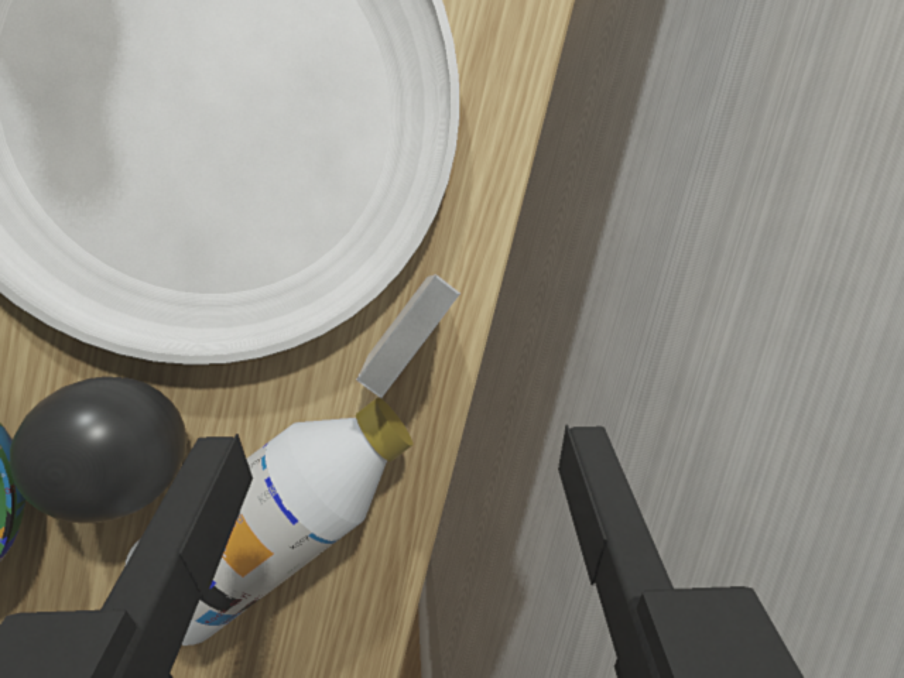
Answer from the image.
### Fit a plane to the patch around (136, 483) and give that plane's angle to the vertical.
about 39 deg

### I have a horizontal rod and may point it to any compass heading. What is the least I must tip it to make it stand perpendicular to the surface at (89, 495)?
about 65 deg

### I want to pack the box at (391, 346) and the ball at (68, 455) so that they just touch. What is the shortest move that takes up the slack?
about 93 millimetres

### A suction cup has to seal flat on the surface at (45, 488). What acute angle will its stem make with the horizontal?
about 78 deg

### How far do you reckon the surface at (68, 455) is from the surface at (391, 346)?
about 138 millimetres

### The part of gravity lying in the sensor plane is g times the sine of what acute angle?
about 9 deg

